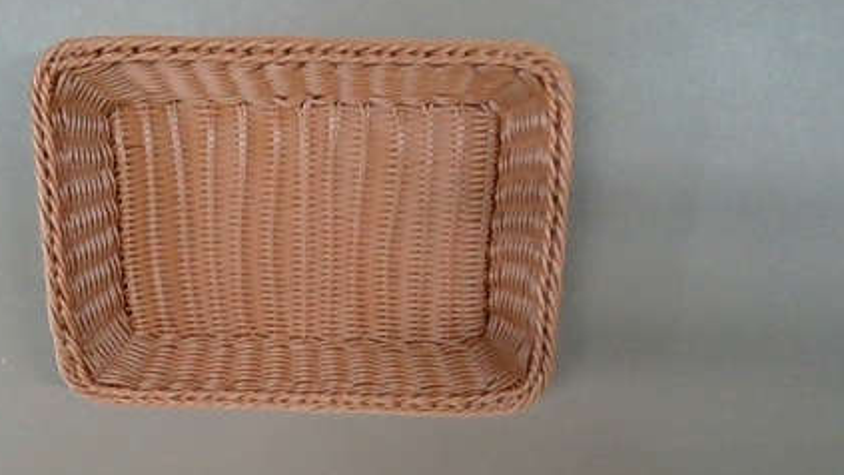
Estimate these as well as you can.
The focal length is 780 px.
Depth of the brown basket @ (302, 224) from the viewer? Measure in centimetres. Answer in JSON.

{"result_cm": 56.7}

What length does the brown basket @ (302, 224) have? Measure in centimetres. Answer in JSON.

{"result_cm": 34.4}

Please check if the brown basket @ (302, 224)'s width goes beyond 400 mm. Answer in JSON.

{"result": false}

